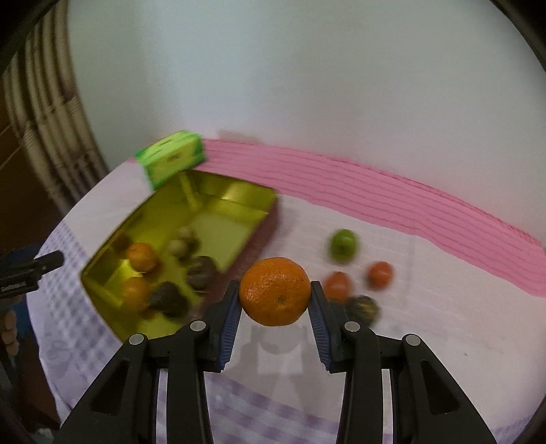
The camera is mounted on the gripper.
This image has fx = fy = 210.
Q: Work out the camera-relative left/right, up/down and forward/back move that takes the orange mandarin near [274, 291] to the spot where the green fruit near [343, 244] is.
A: right 73 mm, up 16 mm, forward 118 mm
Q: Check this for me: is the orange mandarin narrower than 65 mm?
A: yes
